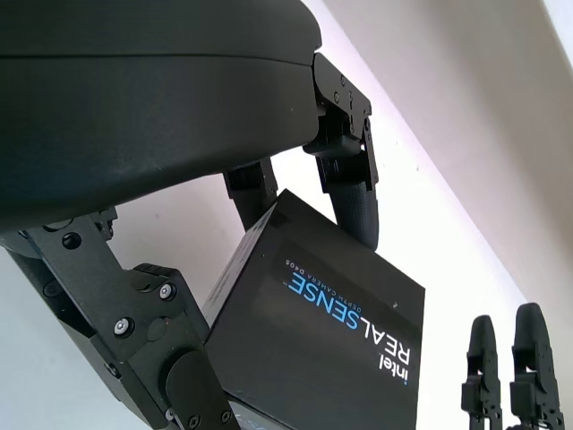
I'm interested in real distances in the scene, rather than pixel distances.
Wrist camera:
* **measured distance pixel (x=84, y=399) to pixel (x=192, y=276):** 87 millimeters.
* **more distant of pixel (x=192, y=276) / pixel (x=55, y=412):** Pixel (x=192, y=276).
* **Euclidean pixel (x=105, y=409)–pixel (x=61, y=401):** 21 millimeters.
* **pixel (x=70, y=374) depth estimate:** 170 millimeters.
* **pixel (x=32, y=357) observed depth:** 162 millimeters.
